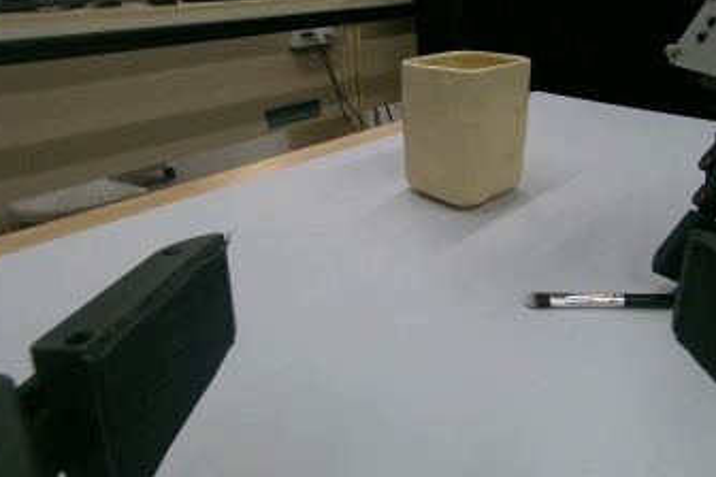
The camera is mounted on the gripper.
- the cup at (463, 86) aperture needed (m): 0.10
